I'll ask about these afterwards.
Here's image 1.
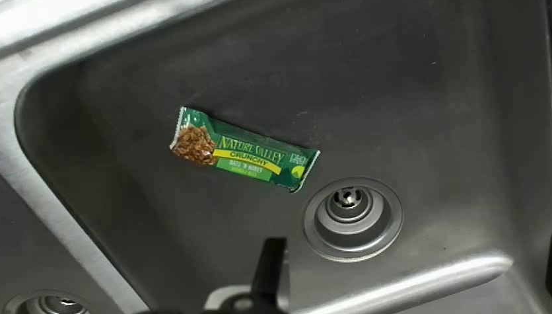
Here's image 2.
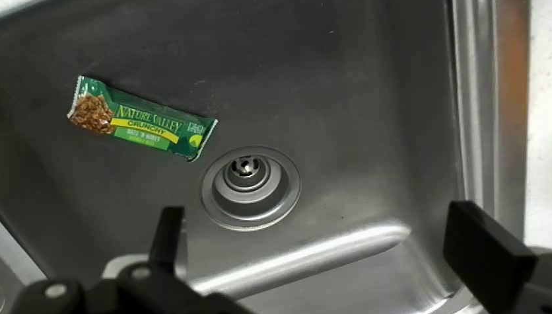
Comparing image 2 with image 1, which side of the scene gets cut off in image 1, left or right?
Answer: Right
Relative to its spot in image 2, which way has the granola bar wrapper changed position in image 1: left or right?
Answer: Right
